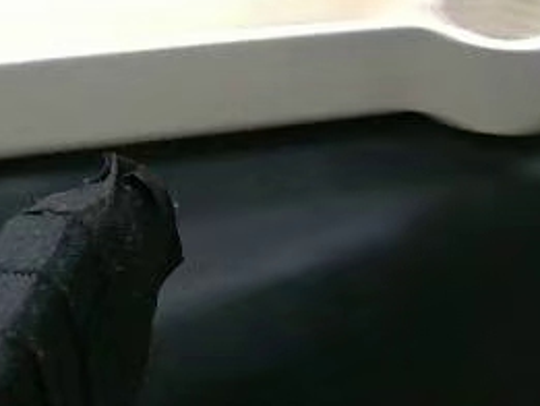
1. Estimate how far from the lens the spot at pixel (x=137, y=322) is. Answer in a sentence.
Seen from the camera, the spot at pixel (x=137, y=322) lies at a depth of 94 mm.
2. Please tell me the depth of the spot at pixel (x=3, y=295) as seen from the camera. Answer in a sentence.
From the viewpoint of this photo, the spot at pixel (x=3, y=295) is 76 mm away.
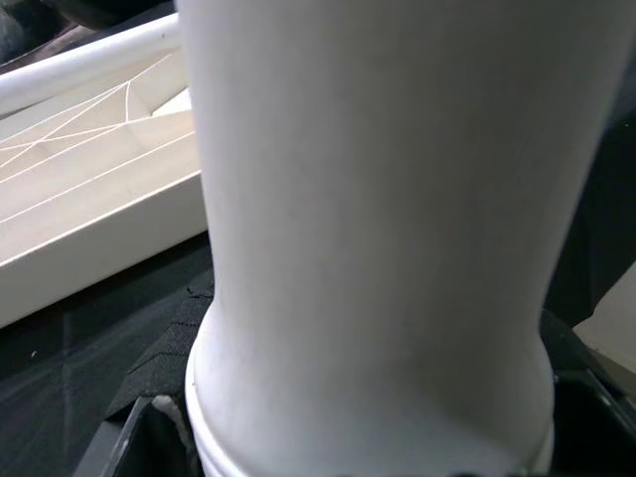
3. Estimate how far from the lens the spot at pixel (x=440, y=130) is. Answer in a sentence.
Seen from the camera, the spot at pixel (x=440, y=130) lies at a depth of 47 mm.
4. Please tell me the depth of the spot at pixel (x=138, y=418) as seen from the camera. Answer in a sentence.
From the viewpoint of this photo, the spot at pixel (x=138, y=418) is 60 mm away.
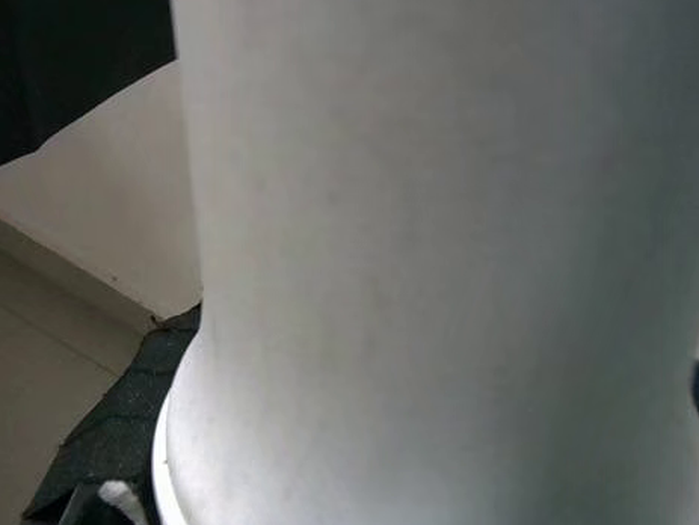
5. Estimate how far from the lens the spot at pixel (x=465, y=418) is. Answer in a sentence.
Seen from the camera, the spot at pixel (x=465, y=418) lies at a depth of 57 mm.
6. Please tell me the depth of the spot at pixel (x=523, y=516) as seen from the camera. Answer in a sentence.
From the viewpoint of this photo, the spot at pixel (x=523, y=516) is 61 mm away.
